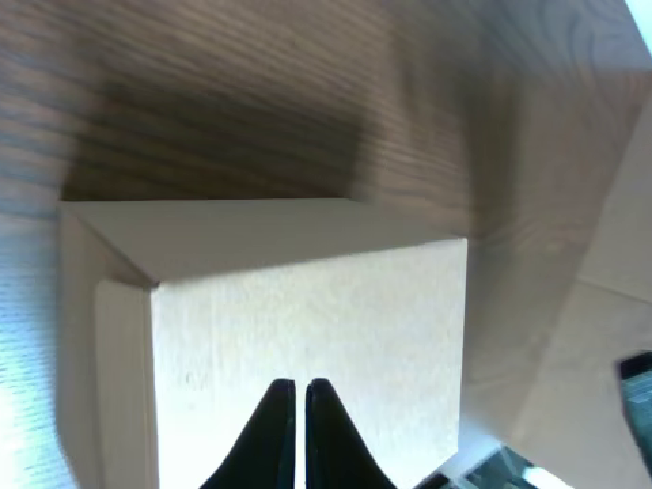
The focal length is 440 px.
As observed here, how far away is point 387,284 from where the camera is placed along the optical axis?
212 millimetres

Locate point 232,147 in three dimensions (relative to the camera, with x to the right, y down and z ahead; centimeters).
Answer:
(-5.2, -5.5, 24.5)

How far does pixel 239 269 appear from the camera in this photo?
5.95 inches

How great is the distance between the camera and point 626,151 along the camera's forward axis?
0.870 m

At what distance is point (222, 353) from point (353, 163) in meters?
0.207

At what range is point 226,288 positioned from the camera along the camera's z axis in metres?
0.145

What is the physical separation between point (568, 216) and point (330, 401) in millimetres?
789

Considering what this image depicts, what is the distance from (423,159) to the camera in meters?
0.388

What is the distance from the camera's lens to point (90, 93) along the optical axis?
0.604 feet

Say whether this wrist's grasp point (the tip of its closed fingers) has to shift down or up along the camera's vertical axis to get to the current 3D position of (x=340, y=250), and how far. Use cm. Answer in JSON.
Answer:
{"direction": "up", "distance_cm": 3.1}

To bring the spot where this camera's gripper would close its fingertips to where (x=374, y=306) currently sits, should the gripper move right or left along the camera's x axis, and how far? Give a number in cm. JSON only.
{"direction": "right", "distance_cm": 2.9}

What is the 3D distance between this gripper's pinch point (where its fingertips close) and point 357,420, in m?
0.126

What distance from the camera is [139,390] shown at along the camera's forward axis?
0.460ft

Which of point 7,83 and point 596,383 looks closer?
point 7,83

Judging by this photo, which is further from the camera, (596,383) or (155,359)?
(596,383)

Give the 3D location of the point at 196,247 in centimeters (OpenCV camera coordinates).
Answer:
(-4.9, 0.1, 16.4)

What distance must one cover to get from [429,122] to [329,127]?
12.0 cm

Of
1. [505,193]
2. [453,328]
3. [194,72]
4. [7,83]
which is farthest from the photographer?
[505,193]

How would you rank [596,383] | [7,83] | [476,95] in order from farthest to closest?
1. [596,383]
2. [476,95]
3. [7,83]

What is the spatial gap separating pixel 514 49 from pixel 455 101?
103mm

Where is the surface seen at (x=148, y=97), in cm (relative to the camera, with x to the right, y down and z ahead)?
(-8.4, -7.0, 20.3)

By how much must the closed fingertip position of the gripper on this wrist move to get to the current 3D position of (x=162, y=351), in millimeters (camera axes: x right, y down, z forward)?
(-43, -1, 37)

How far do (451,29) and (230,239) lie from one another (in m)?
0.279

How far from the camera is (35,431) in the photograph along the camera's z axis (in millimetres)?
216

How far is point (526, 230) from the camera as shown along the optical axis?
63.3 centimetres

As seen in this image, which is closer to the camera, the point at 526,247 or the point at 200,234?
the point at 200,234

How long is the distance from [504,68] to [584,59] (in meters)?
0.217
